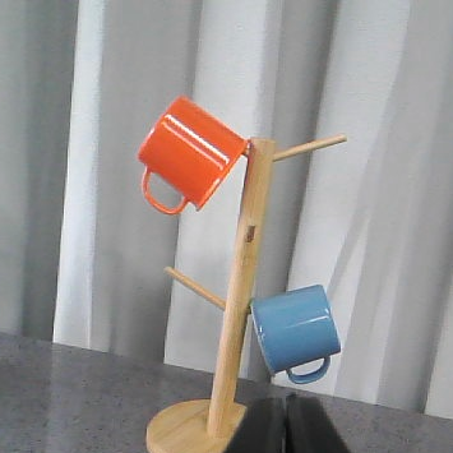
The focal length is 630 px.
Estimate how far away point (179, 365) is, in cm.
76.5
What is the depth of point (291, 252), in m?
0.728
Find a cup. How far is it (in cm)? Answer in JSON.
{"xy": [190, 149], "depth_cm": 49.1}
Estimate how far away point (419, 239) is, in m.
0.694
